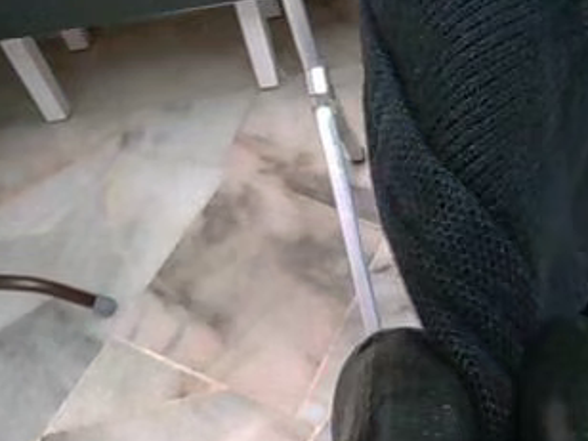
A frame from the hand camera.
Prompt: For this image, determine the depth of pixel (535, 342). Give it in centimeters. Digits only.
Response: 7.9

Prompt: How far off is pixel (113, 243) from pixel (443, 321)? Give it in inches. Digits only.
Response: 44.2

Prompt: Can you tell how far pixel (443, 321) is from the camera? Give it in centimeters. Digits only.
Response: 8.2

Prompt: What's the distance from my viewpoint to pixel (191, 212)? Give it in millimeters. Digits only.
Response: 1183

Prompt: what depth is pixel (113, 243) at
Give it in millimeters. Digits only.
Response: 1170

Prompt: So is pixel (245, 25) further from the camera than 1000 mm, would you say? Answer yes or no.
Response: Yes.

